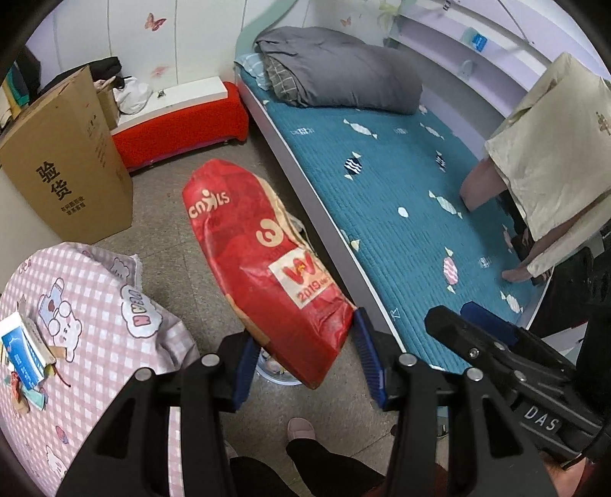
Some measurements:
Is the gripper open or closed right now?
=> Open, around a packet
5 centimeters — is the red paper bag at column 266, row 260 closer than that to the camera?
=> no
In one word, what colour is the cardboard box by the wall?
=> Brown
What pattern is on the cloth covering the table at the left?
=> It has a pink and white checked pattern with cartoon animals.
